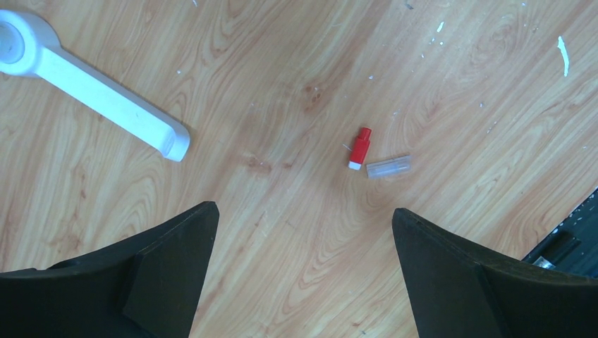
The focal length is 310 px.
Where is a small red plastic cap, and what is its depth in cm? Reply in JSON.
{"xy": [360, 148], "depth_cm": 28.7}
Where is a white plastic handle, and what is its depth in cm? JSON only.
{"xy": [106, 98], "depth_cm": 28.8}
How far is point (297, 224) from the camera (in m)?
0.33
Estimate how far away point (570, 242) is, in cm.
29.7
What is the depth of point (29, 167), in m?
0.34
